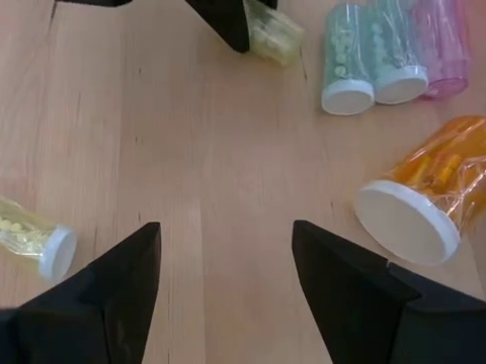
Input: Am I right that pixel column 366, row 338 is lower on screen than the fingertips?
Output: Yes
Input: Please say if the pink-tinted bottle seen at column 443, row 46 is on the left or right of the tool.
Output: Right
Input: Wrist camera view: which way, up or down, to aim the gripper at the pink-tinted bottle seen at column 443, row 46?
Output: Up
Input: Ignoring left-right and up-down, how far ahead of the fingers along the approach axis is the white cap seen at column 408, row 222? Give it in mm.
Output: 35 mm
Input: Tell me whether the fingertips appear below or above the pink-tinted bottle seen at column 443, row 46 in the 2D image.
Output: Below
